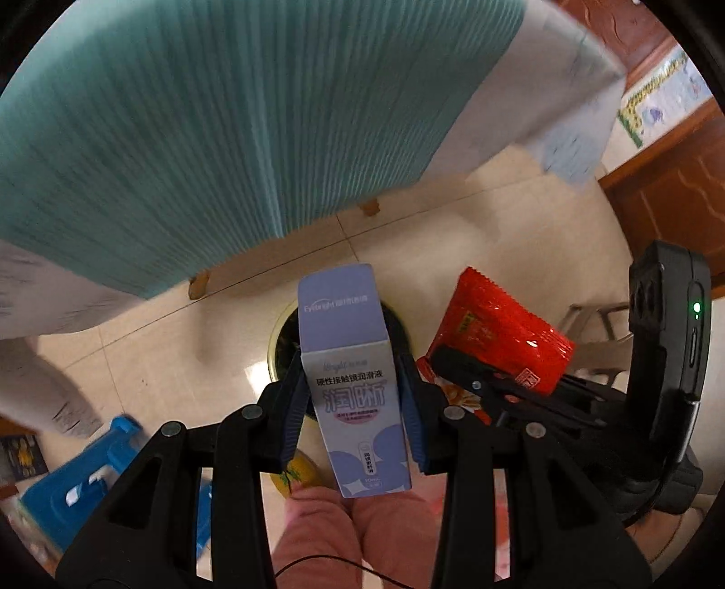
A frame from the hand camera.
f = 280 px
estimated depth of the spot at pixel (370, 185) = 6.2 inches
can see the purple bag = no
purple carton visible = yes
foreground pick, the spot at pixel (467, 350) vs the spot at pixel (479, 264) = the spot at pixel (467, 350)
